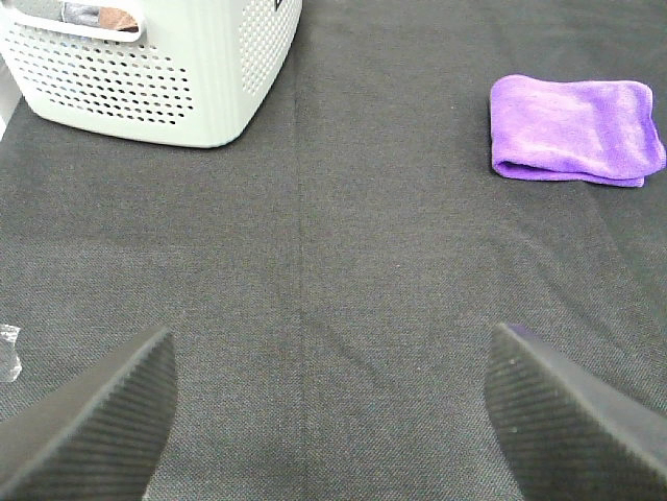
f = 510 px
Operator: Before grasping the white bin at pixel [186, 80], what lateral and vertical alignment move is needed? Report lengths in cm.
Robot: Left by 12.2 cm, up by 3.2 cm.
